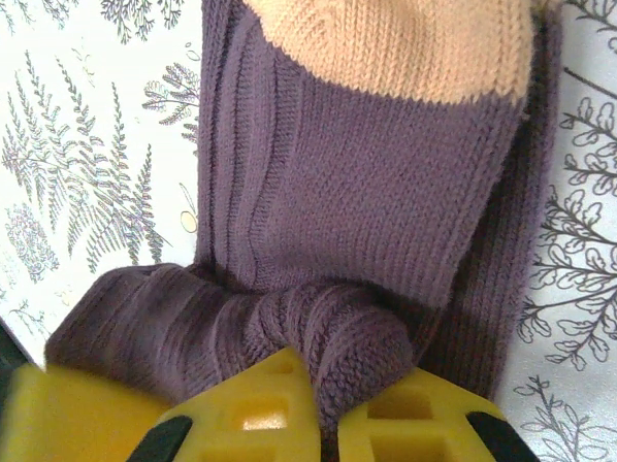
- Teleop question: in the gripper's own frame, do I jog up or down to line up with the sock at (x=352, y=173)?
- Up.
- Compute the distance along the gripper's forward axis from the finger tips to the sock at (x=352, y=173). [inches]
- 0.3 in.
